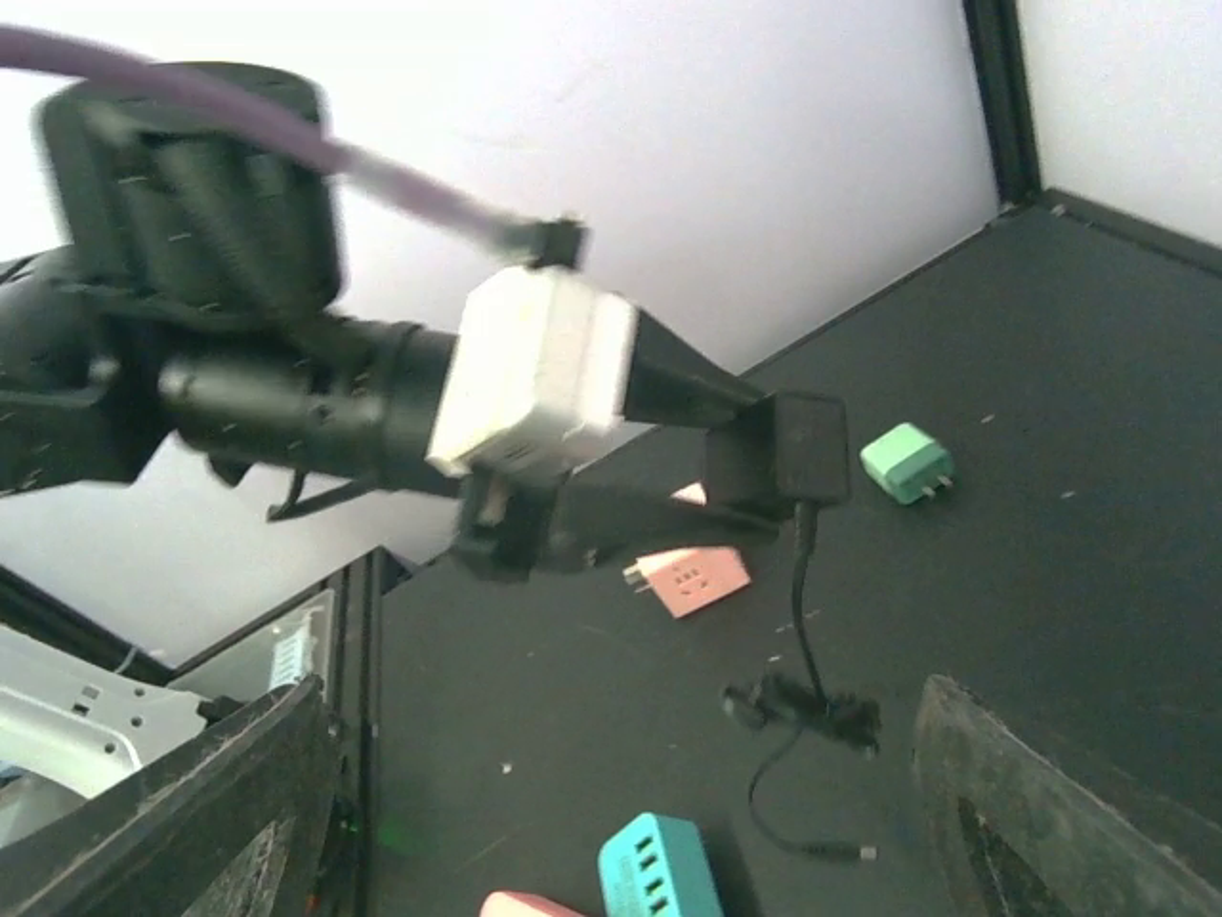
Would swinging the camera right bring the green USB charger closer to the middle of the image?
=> yes
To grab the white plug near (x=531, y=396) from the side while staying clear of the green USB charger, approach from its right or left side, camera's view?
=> left
